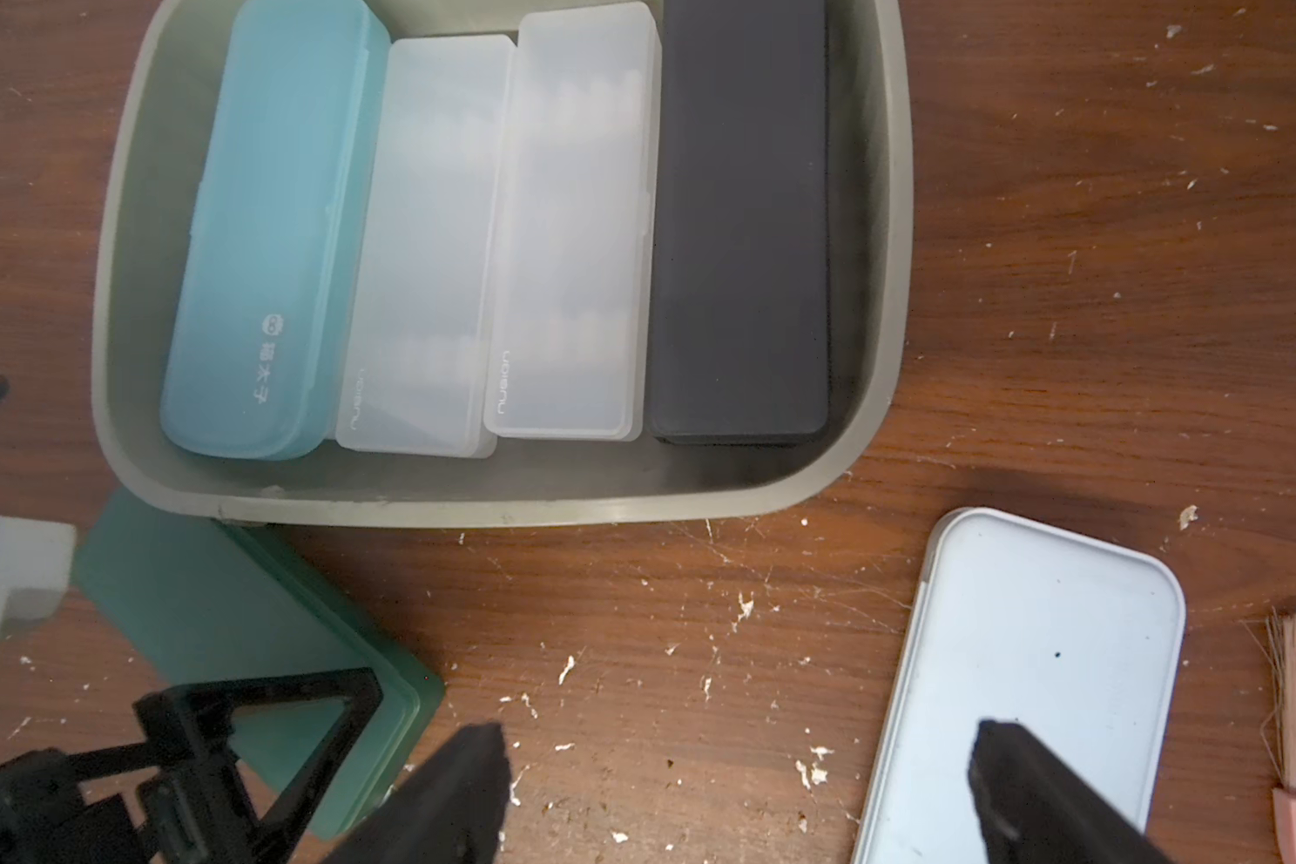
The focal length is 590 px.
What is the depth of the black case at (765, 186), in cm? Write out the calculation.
True size ≈ 7.0 cm
Edge pixels: (658, 186), (826, 186)
Size in pixels = 826 - 658 = 168 px
Distance from the camera = focal length · true size / size in pixels = 590 · 7.0 / 168 = 24.6 cm
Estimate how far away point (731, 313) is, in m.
0.24
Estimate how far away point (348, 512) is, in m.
0.23
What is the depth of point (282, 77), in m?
0.29
